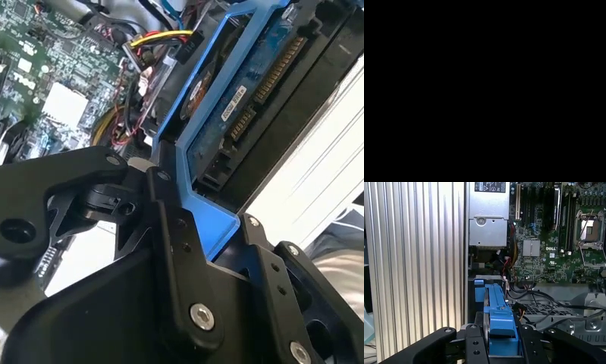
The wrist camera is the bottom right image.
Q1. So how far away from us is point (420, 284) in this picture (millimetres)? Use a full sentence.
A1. The estimated depth of point (420, 284) from the camera is 431 mm.

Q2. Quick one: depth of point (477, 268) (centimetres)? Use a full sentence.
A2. From where the picture was taken, point (477, 268) is about 28.3 cm away.

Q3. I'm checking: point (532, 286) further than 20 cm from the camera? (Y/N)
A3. Y

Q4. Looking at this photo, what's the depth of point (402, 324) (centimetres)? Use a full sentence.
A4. Point (402, 324) is at a depth of 44.0 cm.

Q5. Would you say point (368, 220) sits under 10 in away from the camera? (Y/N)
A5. N

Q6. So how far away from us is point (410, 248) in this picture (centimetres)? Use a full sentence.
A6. From where the picture was taken, point (410, 248) is about 41.8 cm away.

